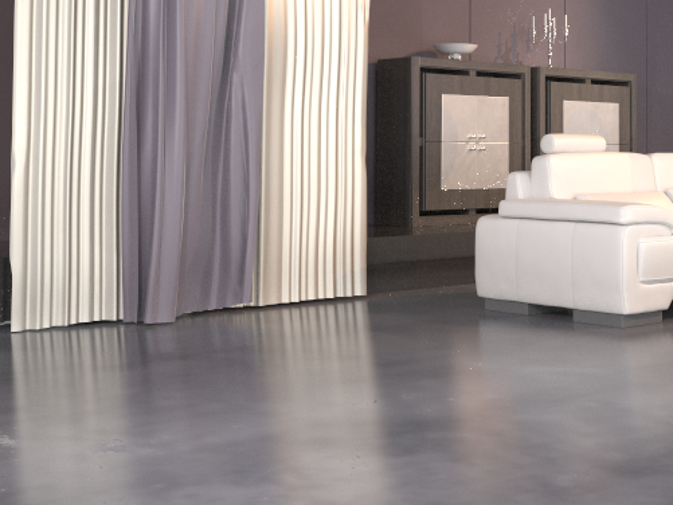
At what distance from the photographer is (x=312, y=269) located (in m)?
6.11

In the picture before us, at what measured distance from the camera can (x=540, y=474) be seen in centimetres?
281

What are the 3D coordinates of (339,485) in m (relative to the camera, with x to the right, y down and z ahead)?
(0.01, 0.51, 2.76)

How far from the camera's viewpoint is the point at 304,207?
239 inches

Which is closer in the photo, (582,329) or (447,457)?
(447,457)

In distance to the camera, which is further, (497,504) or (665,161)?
(665,161)

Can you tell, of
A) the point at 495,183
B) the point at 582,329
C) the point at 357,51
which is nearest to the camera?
the point at 582,329

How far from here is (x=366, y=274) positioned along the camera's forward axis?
20.7ft

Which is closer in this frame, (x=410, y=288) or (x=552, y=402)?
(x=552, y=402)

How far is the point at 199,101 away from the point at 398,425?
2.56 metres

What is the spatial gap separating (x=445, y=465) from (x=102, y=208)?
115 inches

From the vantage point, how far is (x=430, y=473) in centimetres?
284

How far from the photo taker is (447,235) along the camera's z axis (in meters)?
6.86

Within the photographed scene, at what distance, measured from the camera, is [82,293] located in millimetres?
5375

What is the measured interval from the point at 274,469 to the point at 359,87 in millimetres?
3588

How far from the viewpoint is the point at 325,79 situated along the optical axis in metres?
6.08

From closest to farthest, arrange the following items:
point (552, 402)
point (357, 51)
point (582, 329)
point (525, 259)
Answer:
point (552, 402), point (582, 329), point (525, 259), point (357, 51)

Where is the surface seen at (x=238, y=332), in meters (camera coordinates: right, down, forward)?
(-0.40, 0.33, 5.14)

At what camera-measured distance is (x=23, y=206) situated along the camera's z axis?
17.0ft

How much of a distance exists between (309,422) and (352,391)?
0.45 metres

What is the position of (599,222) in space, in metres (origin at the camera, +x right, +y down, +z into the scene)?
(1.16, -0.13, 5.21)

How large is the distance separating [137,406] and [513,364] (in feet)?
4.44

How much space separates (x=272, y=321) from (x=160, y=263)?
1.82ft
